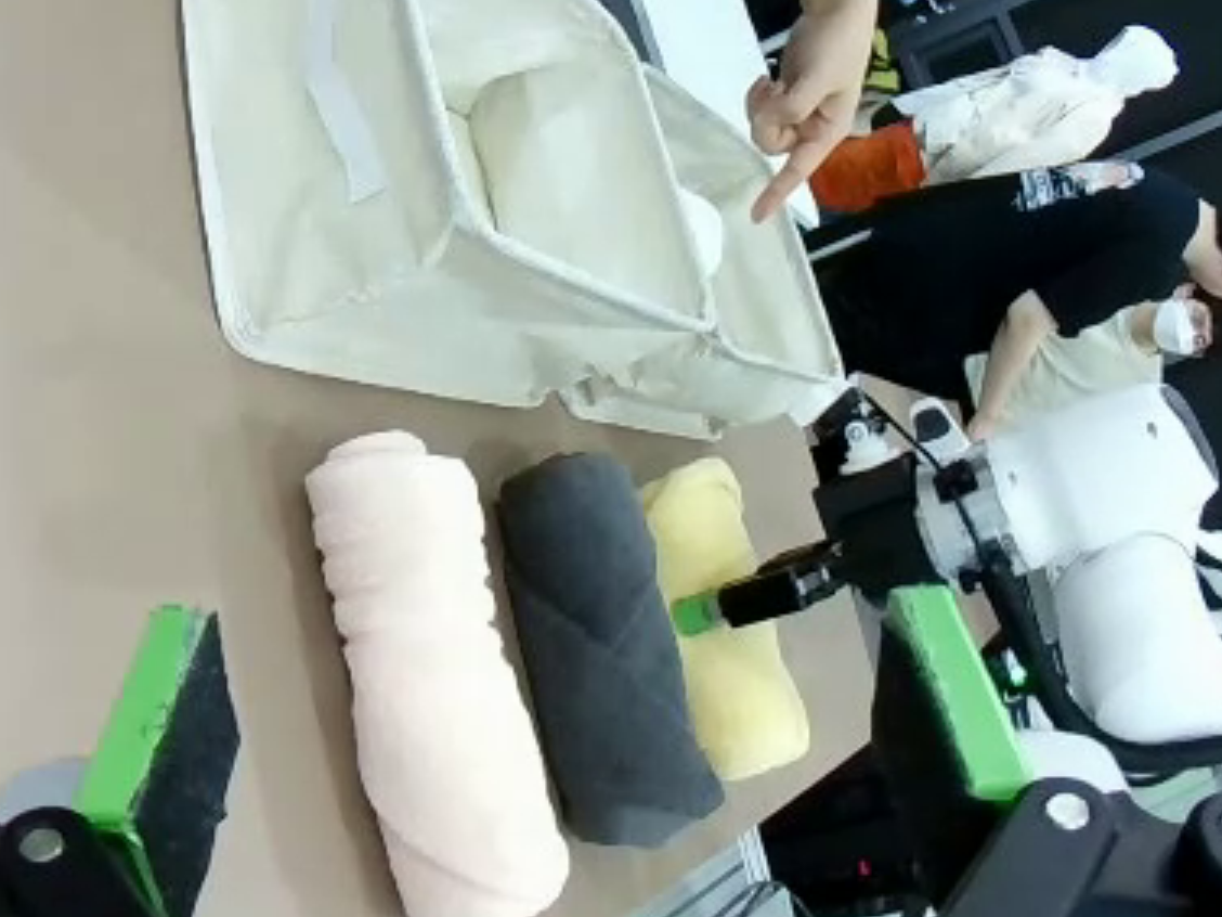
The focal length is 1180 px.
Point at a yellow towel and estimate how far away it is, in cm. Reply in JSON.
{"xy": [739, 687], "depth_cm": 72.3}
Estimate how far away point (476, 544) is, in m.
0.503
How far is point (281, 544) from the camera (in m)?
0.490
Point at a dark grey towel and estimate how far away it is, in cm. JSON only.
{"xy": [628, 769], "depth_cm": 55.9}
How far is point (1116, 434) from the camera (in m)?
0.653
